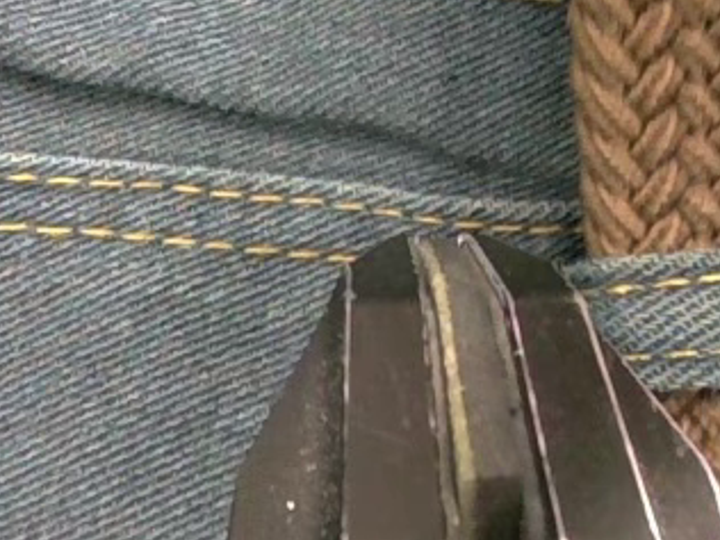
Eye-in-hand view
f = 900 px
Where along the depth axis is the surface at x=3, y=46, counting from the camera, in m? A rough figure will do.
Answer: 0.10 m
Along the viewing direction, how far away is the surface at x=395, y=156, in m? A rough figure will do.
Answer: 0.10 m
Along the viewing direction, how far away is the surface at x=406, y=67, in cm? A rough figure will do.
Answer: 10 cm
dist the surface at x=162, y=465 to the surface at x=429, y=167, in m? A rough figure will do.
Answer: 0.04 m
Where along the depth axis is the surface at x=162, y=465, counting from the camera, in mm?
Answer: 91 mm
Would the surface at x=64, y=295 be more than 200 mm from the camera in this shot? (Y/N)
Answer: N
